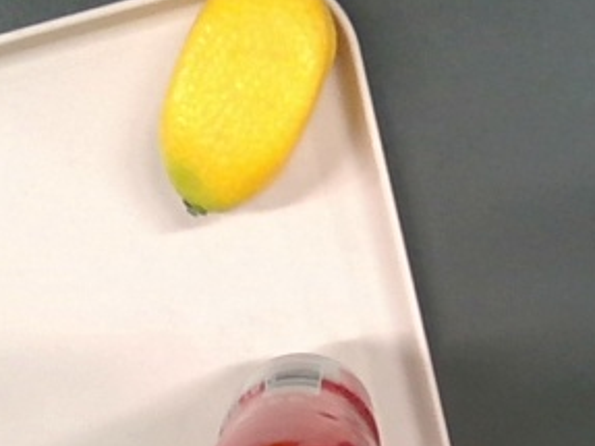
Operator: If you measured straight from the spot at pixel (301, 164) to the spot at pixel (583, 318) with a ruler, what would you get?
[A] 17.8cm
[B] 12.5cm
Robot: B
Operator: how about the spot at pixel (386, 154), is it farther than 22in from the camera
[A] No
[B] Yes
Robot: A
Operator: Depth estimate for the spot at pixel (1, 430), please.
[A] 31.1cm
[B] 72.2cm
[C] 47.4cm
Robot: A
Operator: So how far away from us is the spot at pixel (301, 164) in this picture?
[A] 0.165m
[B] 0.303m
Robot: B
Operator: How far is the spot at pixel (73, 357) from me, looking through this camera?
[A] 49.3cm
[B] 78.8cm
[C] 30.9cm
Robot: C
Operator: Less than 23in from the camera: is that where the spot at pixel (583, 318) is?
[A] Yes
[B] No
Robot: A
